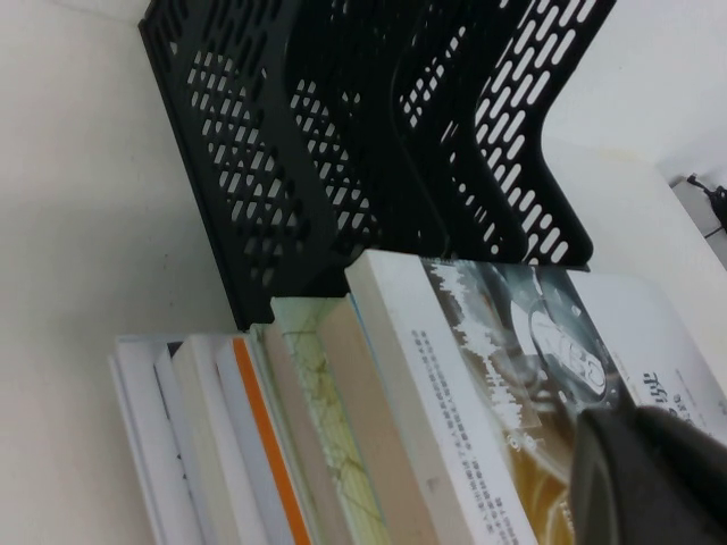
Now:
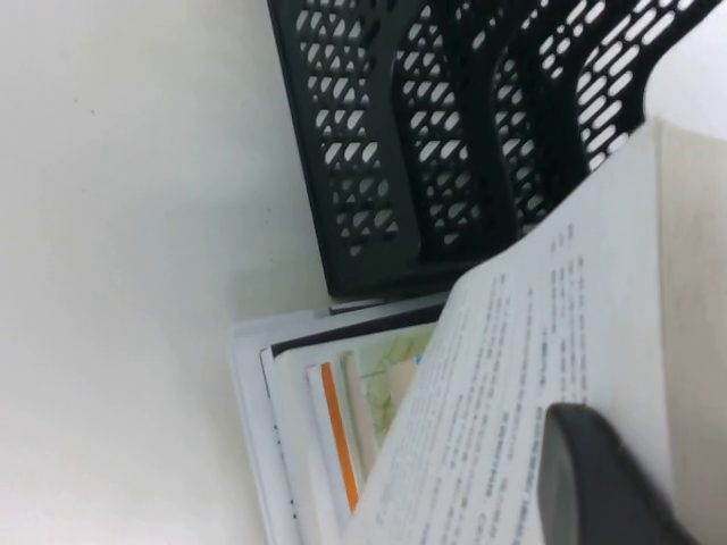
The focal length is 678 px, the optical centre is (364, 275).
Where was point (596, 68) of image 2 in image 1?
[491, 142]
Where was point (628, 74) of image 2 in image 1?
[520, 137]
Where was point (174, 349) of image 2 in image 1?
[42, 393]
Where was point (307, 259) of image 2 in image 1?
[214, 306]
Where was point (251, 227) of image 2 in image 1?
[144, 270]
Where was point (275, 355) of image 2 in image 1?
[173, 353]
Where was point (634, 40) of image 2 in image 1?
[519, 105]
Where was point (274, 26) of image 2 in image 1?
[165, 96]
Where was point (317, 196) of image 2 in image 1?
[221, 239]
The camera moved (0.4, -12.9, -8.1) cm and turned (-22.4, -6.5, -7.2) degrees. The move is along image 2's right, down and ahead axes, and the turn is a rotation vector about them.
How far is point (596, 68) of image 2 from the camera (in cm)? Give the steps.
Match in image 1: (491, 142)
Lens distortion: small
With the camera's turn undone = (491, 142) rotated by (22.4, 6.5, 7.2) degrees = (642, -156)
Parallax in y = -156 − 68 = -224 px
Pixels from centre = -156 − 275 = -431 px
Depth = (focal length × move down − pixels from centre × move ahead) / parallax = (678 × (-12.9) − (-431) × (-8.1)) / (-224) = (-8746.2 − 3491.1) / (-224) = -12237.3 / (-224) = 54.6 cm
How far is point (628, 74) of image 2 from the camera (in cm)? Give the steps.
Match in image 1: (520, 137)
Lens distortion: small
With the camera's turn undone = (520, 137) rotated by (22.4, 6.5, 7.2) degrees = (679, -160)
Parallax in y = -160 − 74 = -234 px
Pixels from centre = -160 − 275 = -435 px
Depth = (focal length × move down − pixels from centre × move ahead) / parallax = (678 × (-12.9) − (-435) × (-8.1)) / (-234) = (-8746.2 − 3523.5) / (-234) = -12269.7 / (-234) = 52.4 cm
